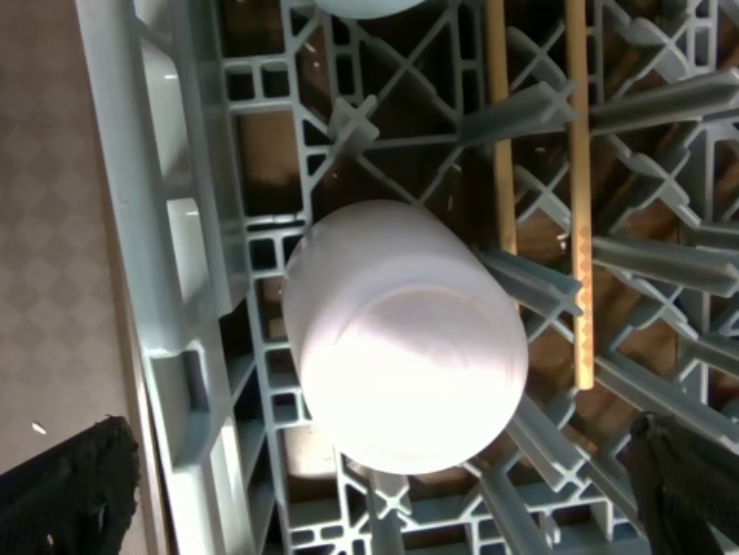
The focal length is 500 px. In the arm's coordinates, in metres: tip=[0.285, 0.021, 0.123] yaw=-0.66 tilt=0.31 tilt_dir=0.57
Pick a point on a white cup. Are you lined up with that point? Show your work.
White cup: pixel (401, 318)
Where the gripper would land: (359, 407)
Error right in the picture: about 0.009 m
Error up in the picture: about 0.022 m
Picture right, in the arm's axes = (cos(yaw), sin(yaw)) = (cos(-0.66), sin(-0.66)) = (0.790, -0.613)
Picture up, in the arm's axes = (-sin(yaw), cos(yaw)) = (0.613, 0.790)
Move = error right * picture right + error up * picture up = 0.009 * (0.790, -0.613) + 0.022 * (0.613, 0.790) = (0.021, 0.012) m
New position = tip + move = (0.285, 0.021) + (0.021, 0.012) = (0.306, 0.033) m
Distance to move = sqrt(0.021^2 + 0.012^2) = 0.024 m
Lined up (within 0.02 m)? 0.024 >= 0.02, so no
